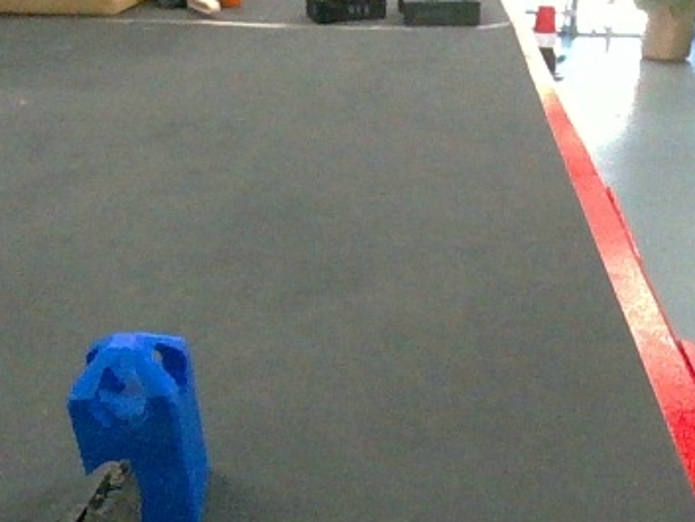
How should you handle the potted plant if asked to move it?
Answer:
Hold the pot, keep it upright.
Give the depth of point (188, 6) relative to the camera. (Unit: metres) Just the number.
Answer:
1.583
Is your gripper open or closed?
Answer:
I can't tell, because only one blue part that may be a finger is in view.
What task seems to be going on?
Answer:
No clear task is visible, as the surface in front of me is mostly empty.
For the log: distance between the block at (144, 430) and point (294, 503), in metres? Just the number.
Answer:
0.089
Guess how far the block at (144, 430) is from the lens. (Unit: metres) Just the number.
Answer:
0.331
